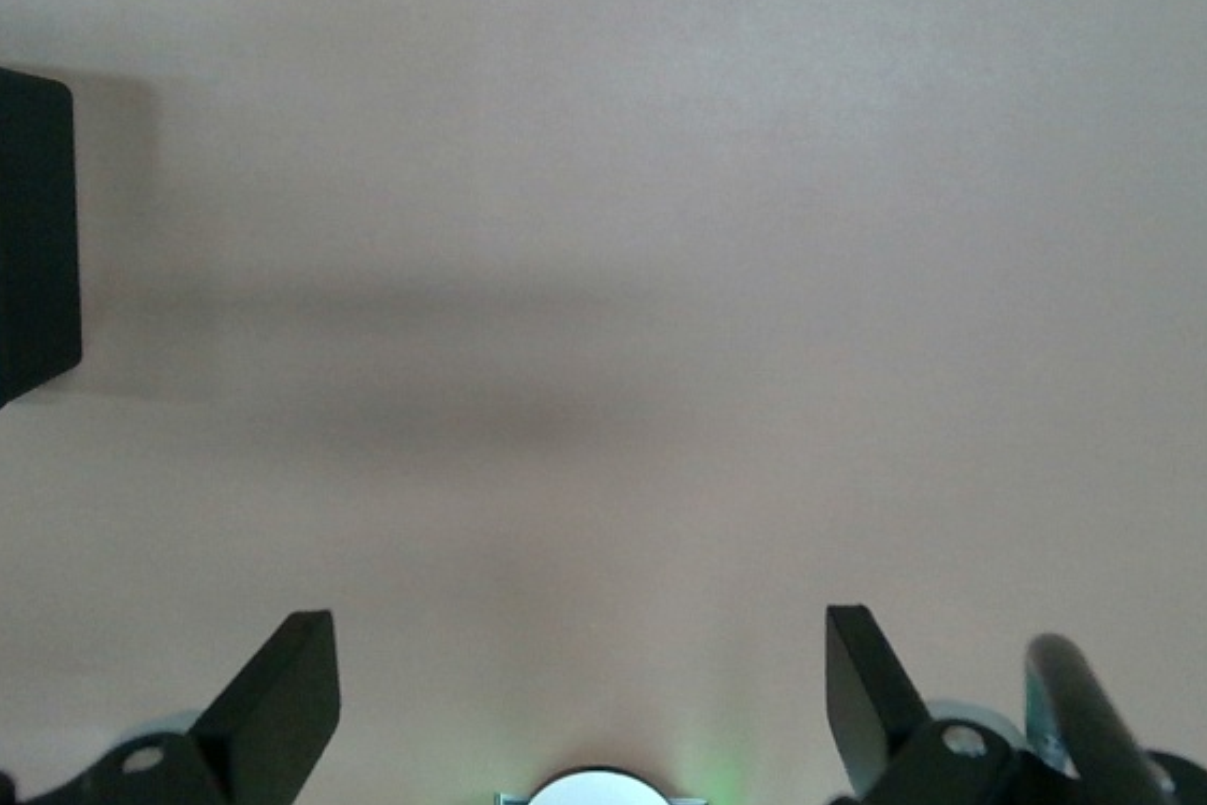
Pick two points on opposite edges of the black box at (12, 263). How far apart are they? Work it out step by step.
Physical size: about 22.4 cm
Edges: (12, 71), (12, 398)
Size in pixels = 398 - 71 = 327 px
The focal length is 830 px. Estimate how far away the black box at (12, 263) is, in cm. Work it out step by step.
Distance = focal length * physical size / size in pixels = 830 * 22.4 / 327 = 56.9 cm
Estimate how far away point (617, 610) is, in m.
0.695
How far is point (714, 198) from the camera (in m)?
0.625
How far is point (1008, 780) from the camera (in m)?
0.101
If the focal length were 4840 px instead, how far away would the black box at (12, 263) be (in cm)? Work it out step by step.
Distance = focal length * physical size / size in pixels = 4840 * 22.4 / 327 = 331.5 cm
